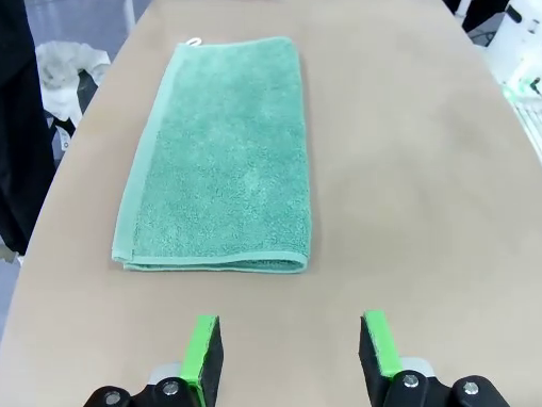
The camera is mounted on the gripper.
Relative to the camera, the surface at (5, 391) sits at a depth of 0.240 meters.
The surface at (311, 127) has a depth from the camera of 0.434 meters.
The distance from the camera to the surface at (313, 368) comes out to 0.276 meters.
Measured in 3D, the distance from the surface at (201, 205) to the surface at (5, 391) is 0.249 meters.
In camera coordinates, the surface at (18, 365) has a depth of 0.255 meters.
The surface at (311, 127) and the surface at (313, 368) are 0.265 meters apart.
